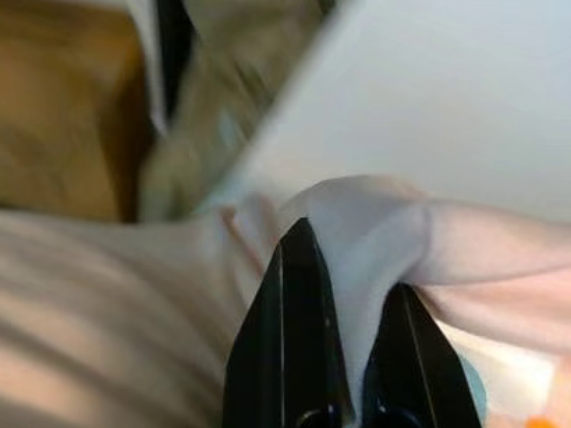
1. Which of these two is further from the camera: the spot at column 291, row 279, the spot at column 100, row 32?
I think the spot at column 100, row 32.
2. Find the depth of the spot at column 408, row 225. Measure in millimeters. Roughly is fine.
Roughly 87 millimetres.
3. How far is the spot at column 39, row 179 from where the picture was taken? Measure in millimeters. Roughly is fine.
It's about 876 millimetres away.
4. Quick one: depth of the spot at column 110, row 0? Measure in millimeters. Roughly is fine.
The depth is 869 millimetres.
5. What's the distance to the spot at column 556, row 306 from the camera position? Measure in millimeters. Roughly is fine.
Roughly 106 millimetres.
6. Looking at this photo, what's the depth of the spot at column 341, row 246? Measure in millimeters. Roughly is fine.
I'd estimate 91 millimetres.
